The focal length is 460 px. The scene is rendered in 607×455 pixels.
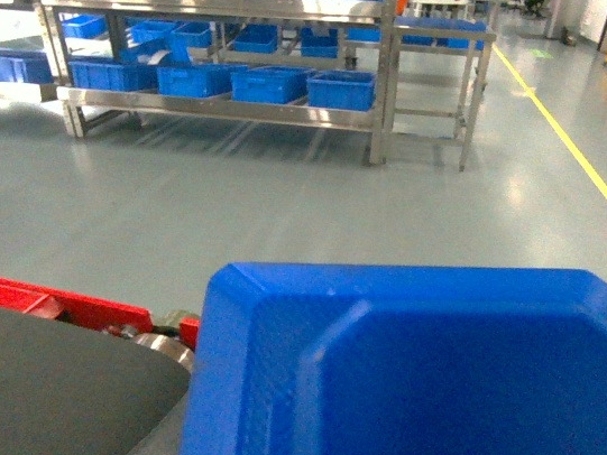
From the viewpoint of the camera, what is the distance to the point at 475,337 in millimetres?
65

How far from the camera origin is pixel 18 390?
34.8 cm

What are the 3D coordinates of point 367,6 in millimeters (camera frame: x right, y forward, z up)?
(313, 2203, 1087)

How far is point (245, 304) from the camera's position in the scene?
80 mm

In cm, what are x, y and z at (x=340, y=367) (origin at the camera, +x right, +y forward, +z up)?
(0.5, 6.0, -1.9)

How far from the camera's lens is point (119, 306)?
1.450 feet

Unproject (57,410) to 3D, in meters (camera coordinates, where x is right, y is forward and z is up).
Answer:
(-0.176, 0.336, -0.132)

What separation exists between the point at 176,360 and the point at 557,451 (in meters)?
0.377

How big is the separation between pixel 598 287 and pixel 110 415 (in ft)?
1.149

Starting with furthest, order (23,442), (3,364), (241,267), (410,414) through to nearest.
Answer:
(3,364), (23,442), (241,267), (410,414)

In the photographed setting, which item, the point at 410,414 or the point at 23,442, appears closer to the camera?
the point at 410,414

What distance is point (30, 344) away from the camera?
1.277 ft

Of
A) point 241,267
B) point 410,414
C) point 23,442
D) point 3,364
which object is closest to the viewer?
point 410,414

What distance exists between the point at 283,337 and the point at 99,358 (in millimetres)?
363

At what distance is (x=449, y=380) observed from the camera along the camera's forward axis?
0.209ft

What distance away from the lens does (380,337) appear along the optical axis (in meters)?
0.064

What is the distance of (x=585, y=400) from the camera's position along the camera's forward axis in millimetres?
60

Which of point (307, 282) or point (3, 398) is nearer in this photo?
point (307, 282)

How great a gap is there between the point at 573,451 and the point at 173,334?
1.294 ft

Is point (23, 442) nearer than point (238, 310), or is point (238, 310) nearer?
point (238, 310)

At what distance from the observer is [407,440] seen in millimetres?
62

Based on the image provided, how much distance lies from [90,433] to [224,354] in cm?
30.8
